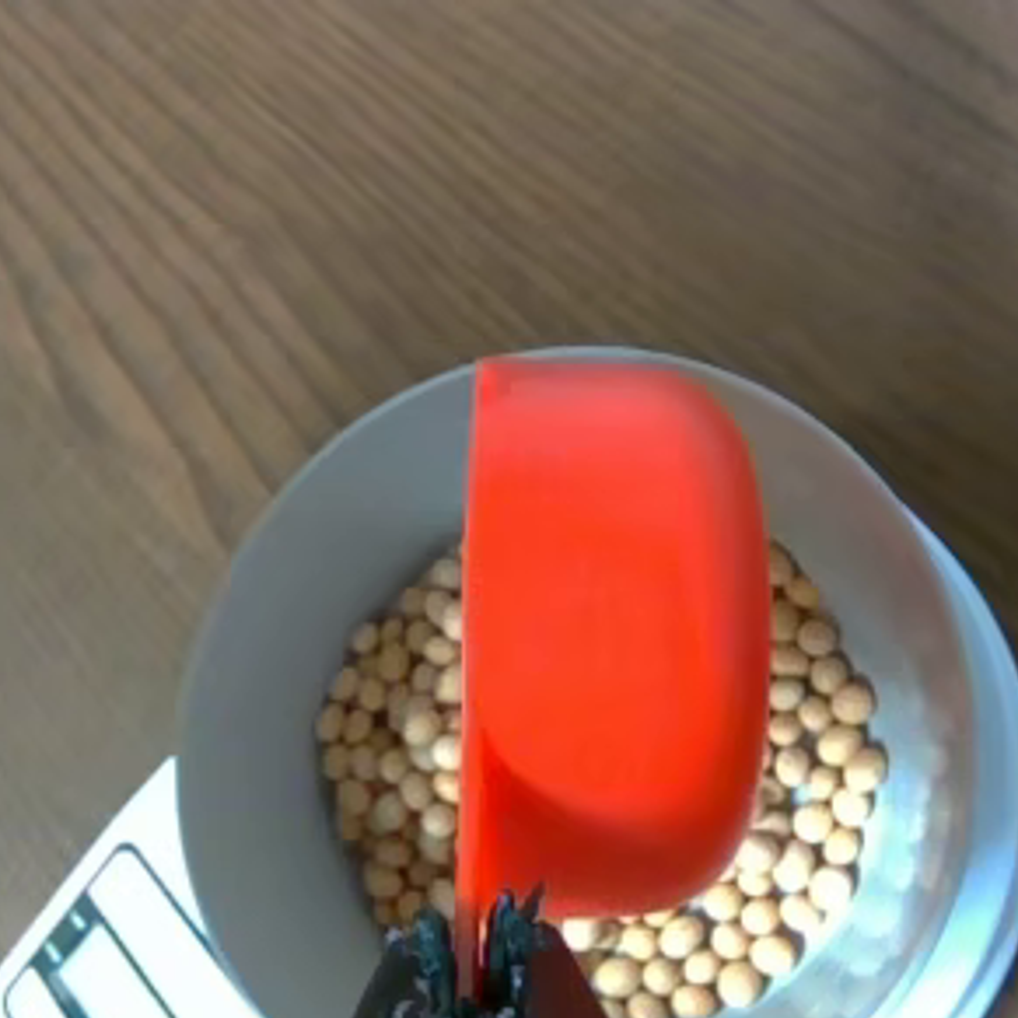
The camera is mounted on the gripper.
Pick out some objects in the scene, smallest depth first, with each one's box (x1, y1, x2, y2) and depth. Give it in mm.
- chickpea: [749, 934, 798, 976], 181 mm
- chickpea: [714, 959, 763, 1008], 181 mm
- chickpea: [658, 913, 707, 962], 186 mm

